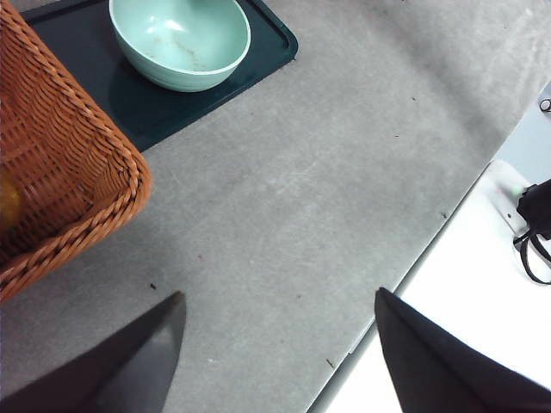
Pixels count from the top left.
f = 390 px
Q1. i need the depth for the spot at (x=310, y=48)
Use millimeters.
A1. Looks like 471 mm.

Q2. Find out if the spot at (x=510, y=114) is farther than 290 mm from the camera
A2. yes

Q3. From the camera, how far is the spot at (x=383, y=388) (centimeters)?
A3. Approximately 33.8 cm.

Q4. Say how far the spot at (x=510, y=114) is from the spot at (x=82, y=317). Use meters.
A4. Around 0.595 m.

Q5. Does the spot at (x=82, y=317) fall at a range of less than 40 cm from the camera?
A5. yes

